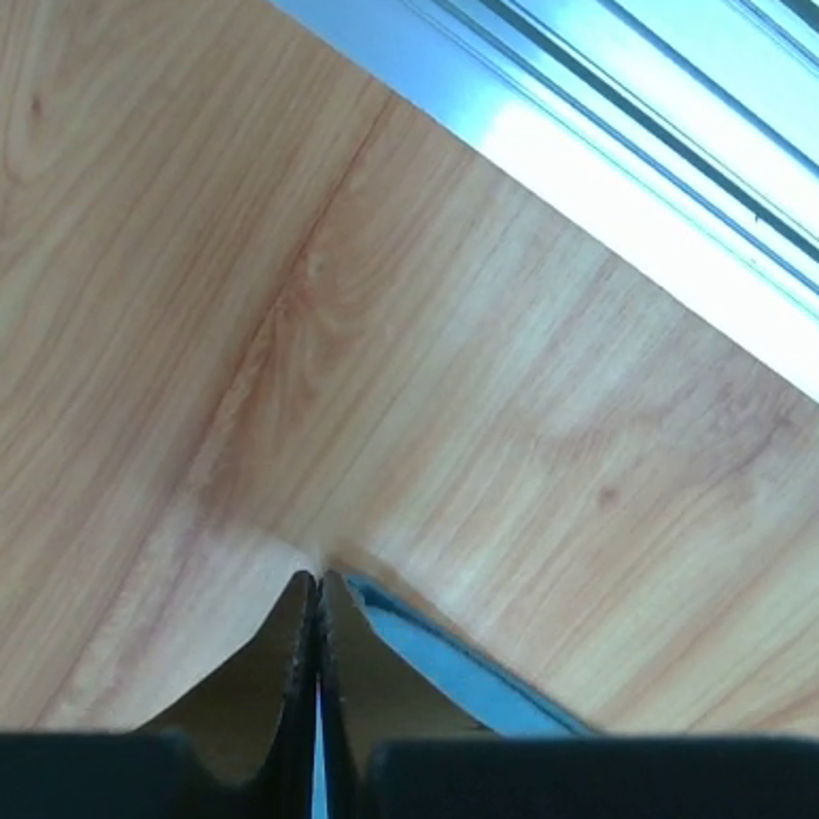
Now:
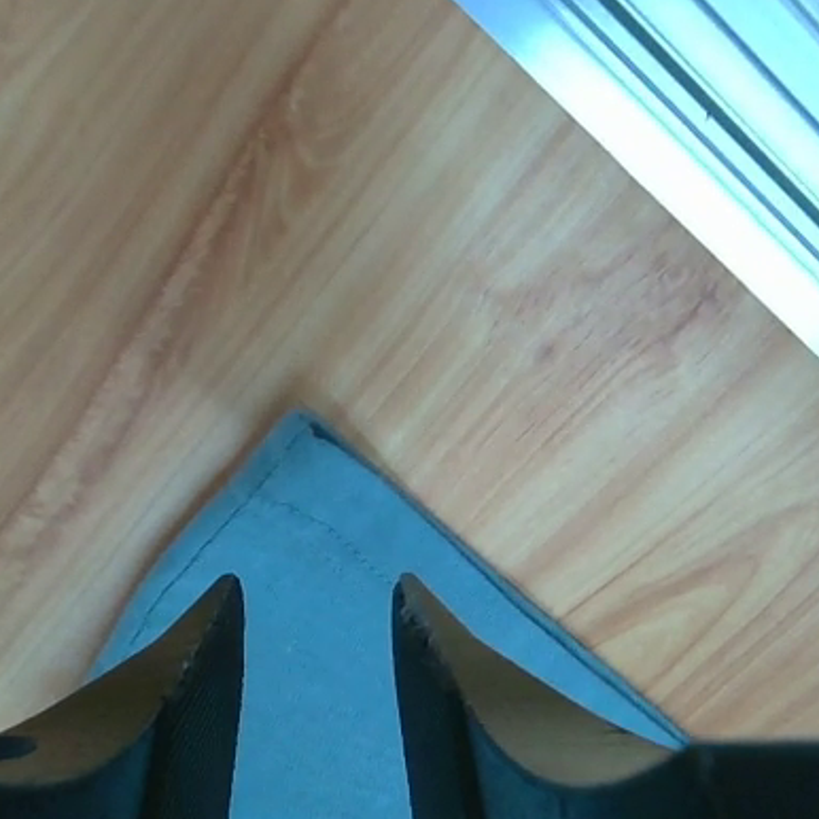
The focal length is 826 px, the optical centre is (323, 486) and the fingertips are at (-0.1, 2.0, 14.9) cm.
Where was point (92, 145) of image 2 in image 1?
[102, 331]
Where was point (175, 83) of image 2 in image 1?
[183, 262]
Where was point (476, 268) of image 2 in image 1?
[524, 416]
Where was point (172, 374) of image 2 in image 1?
[208, 549]
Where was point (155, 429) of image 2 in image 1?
[195, 605]
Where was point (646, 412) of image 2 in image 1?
[723, 546]
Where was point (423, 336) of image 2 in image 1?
[473, 490]
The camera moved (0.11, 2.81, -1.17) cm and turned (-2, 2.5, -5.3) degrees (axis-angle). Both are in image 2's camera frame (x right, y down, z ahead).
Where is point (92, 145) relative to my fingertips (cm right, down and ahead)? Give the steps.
Match in image 1: (102, 331)
Lens distortion: small
Without the rotation = (102, 331) rotated by (2, -2.5, 5.3) degrees = (78, 277)
Disparity in y = 277 - 145 = 132 px
Pixels from centre = 277 - 486 = -209 px
Depth = (focal length * move down - pixels from centre * move ahead) / disparity = (826 * 2.81 - (-209) * (-1.17)) / 132 = (2321.06 - 244.53) / 132 = 2076.53 / 132 = 15.7 cm
Right of the camera = (x - centre x) * depth / focal length = (92 - 323) * 15.7 / 826 = -4.4 cm
Down from the camera = (y - centre y) * depth / focal length = (145 - 486) * 15.7 / 826 = -6.5 cm
From the fingertips = (right, down, depth) - fingertips = (-4.4, -6.5, 15.7) - (-0.1, 2.0, 14.9) = (-4.3, -8.5, 0.8) cm
Would closing now pinch that exact spot? no
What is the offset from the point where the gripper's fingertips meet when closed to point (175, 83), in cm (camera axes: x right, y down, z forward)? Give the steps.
Match in image 1: (183, 262)
Lens distortion: small
Without the rotation = (183, 262) rotated by (2, -2.5, 5.3) degrees = (167, 215)
Disparity in y = 215 - 83 = 132 px
Pixels from centre = 215 - 486 = -271 px
Depth = (focal length * move down - pixels from centre * move ahead) / disparity = (826 * 2.81 - (-271) * (-1.17)) / 132 = (2321.06 - 317.07) / 132 = 2003.99 / 132 = 15.2 cm
Right of the camera = (x - centre x) * depth / focal length = (175 - 323) * 15.2 / 826 = -2.7 cm
Down from the camera = (y - centre y) * depth / focal length = (83 - 486) * 15.2 / 826 = -7.4 cm
From the fingertips = (right, down, depth) - fingertips = (-2.7, -7.4, 15.2) - (-0.1, 2.0, 14.9) = (-2.6, -9.4, 0.3) cm
Would closing now pinch that exact spot? no
